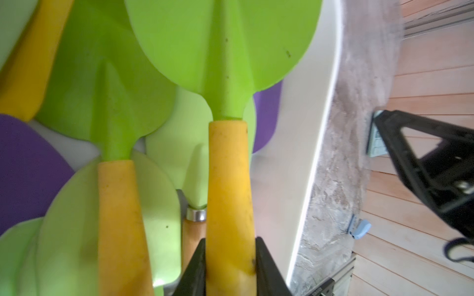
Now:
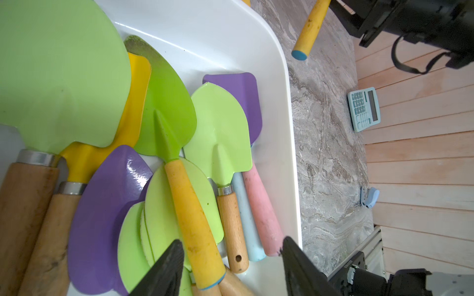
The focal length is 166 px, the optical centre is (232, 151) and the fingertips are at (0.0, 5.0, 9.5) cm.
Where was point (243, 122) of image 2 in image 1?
[249, 123]
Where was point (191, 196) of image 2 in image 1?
[130, 230]
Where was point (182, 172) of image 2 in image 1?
[125, 184]
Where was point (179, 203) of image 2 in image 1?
[107, 239]
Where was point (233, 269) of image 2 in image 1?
out of view
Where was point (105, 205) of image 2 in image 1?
out of view
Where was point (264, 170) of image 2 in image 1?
[261, 193]
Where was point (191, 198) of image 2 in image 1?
[129, 234]
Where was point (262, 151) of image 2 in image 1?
[264, 167]
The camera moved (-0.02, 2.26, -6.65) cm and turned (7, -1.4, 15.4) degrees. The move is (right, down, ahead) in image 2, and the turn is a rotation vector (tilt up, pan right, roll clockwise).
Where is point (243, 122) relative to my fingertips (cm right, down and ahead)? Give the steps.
In image 1: (249, 123)
Lens distortion: small
Corrected for the turn = (249, 123) rotated by (-7, 1.4, -15.4) degrees = (248, 139)
Disparity in y = 139 − 122 = 17 px
Pixels from centre = 139 − 151 = -12 px
Depth = (focal length × move down − pixels from centre × move ahead) ÷ disparity = (166 × 2.26 − (-12) × (-6.65)) ÷ 17 = (375.16 − 79.8) ÷ 17 = 295.36 ÷ 17 = 17.4 cm
Right of the camera = (x − centre x) × depth ÷ focal length = (243 − 232) × 17.4 ÷ 166 = 1.2 cm
Down from the camera = (y − centre y) × depth ÷ focal length = (122 − 151) × 17.4 ÷ 166 = -3.0 cm
From the fingertips = (right, down, depth) − fingertips = (1.2, -3.0, 17.4) − (0.0, 5.0, 9.5) = (1.2, -8.0, 7.9) cm
Between the fingers? no
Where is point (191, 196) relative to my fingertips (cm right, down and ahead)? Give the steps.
In image 1: (130, 230)
Lens distortion: small
Corrected for the turn = (130, 230) rotated by (-7, 1.4, -15.4) degrees = (157, 281)
Disparity in y = 281 − 196 = 85 px
Pixels from centre = 281 − 151 = 130 px
Depth = (focal length × move down − pixels from centre × move ahead) ÷ disparity = (166 × 2.26 − 130 × (-6.65)) ÷ 85 = (375.16 − (-864.5)) ÷ 85 = 1239.66 ÷ 85 = 14.6 cm
Right of the camera ≈ -3.7 cm
Down from the camera ≈ 3.7 cm
From the fingertips = (right, down, depth) − fingertips = (-3.7, 3.7, 14.6) − (0.0, 5.0, 9.5) = (-3.7, -1.3, 5.1) cm
Between the fingers? no
